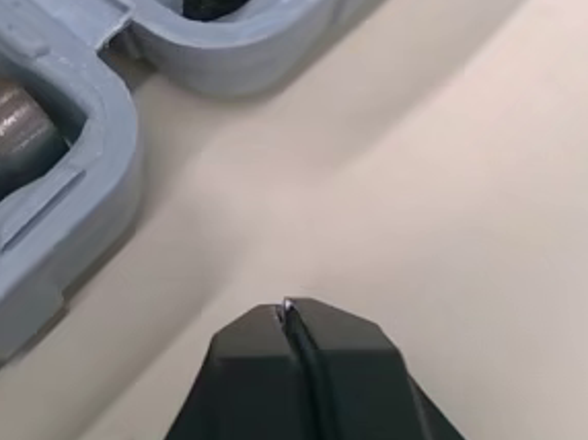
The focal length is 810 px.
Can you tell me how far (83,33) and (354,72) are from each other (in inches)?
1.94

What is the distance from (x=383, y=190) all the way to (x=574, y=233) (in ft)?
0.101

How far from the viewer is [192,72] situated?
0.429 ft

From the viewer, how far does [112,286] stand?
0.421ft

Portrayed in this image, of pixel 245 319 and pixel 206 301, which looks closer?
pixel 245 319

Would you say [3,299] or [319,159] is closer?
[3,299]

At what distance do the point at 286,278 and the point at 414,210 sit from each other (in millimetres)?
24

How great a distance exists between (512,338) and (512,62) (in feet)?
0.164

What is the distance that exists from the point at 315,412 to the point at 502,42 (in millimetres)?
97

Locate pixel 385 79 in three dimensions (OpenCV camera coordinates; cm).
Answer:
(1.6, -2.5, 14.5)

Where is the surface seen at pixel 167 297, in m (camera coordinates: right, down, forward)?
(-0.021, 0.013, 0.128)

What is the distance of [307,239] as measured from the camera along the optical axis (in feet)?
0.434

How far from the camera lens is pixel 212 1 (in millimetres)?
138

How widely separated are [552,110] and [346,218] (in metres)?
0.040

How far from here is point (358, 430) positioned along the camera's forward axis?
2.60 inches

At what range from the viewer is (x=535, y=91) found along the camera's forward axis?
143 mm

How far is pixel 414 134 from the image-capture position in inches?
5.51

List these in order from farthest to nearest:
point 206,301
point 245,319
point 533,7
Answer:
point 533,7 → point 206,301 → point 245,319

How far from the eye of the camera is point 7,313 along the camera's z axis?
0.363ft

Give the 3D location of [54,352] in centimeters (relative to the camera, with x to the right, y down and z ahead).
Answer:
(-3.8, 2.1, 12.4)

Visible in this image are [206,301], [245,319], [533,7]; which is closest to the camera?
[245,319]

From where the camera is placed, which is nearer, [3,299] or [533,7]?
[3,299]

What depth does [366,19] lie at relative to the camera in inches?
5.90
